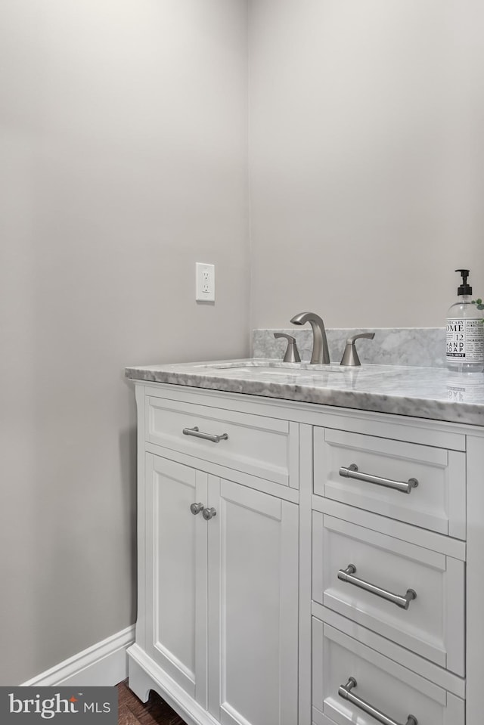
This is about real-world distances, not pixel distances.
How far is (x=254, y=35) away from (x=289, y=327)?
1.04 m

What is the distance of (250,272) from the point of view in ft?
5.32

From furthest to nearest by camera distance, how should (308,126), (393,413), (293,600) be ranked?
(308,126) → (293,600) → (393,413)

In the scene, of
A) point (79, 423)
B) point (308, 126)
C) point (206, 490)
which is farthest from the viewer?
point (308, 126)

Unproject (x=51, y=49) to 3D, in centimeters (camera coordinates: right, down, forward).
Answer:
(-46, -76, 108)

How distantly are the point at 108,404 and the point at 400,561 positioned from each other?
0.84 m

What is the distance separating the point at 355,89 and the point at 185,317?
0.82 m

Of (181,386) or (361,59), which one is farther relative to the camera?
(361,59)

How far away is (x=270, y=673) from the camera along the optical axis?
83 cm

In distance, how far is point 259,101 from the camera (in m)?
1.58

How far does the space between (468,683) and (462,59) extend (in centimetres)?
124

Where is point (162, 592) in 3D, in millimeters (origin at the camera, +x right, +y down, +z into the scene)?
(-197, 567, 1108)

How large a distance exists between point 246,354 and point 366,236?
23.2 inches

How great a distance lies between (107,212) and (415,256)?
818 mm

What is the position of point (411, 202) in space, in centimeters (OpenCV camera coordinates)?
(43, -41, 115)

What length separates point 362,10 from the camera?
4.09 feet

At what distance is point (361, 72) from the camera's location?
1.26 m

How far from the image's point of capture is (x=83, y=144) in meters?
1.15

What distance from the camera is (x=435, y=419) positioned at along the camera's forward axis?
1.97ft

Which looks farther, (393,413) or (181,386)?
(181,386)

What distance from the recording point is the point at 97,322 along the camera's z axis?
1187 millimetres

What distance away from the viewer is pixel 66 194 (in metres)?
1.12
